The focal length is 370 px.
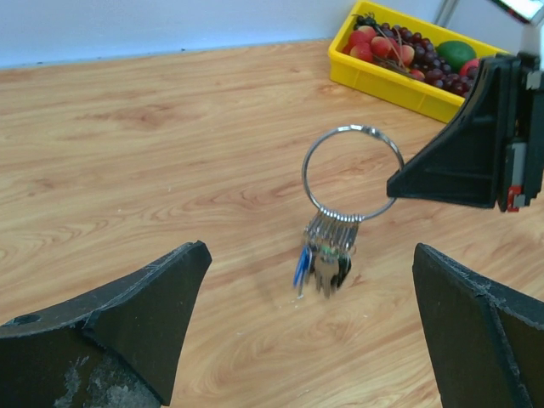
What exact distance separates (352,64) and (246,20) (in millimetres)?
230

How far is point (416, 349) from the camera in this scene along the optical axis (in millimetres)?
398

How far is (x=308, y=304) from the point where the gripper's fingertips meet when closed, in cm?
28.7

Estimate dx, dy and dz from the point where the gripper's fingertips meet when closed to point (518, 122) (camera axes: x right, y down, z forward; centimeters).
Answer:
(14.7, -7.2, 7.5)

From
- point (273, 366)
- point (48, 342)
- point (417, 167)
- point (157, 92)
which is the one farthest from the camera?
point (157, 92)

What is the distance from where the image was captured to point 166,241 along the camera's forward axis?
448 millimetres

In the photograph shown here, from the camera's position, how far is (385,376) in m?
0.377

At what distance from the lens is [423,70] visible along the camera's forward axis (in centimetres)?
70.7

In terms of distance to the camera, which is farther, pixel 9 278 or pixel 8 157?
pixel 8 157

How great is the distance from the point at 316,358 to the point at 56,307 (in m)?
0.341

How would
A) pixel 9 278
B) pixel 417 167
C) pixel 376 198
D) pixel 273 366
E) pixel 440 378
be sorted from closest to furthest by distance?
pixel 440 378, pixel 417 167, pixel 273 366, pixel 9 278, pixel 376 198

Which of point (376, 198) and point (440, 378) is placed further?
point (376, 198)

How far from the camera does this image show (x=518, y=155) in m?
0.219

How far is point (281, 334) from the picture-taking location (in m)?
0.395

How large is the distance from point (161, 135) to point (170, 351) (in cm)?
47.1

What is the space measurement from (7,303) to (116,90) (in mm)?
344

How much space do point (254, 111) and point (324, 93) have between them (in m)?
0.142

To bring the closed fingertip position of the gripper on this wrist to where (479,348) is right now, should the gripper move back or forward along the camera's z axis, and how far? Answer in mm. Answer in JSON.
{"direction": "back", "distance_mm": 64}

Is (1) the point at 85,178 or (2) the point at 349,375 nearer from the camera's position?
(2) the point at 349,375

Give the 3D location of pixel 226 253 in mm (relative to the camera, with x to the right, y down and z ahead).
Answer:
(-53, 59, 446)

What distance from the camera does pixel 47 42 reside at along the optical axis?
0.612 meters

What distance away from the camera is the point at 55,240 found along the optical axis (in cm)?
43.4

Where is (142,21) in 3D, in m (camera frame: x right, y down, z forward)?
(-0.214, -0.305, 0.639)

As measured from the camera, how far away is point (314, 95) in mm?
648

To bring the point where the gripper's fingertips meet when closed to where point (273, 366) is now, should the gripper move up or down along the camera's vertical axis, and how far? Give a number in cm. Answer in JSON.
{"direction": "down", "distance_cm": 14.8}

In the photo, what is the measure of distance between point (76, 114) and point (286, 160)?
308 mm

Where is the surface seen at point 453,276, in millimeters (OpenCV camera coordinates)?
(53, 21, 102)
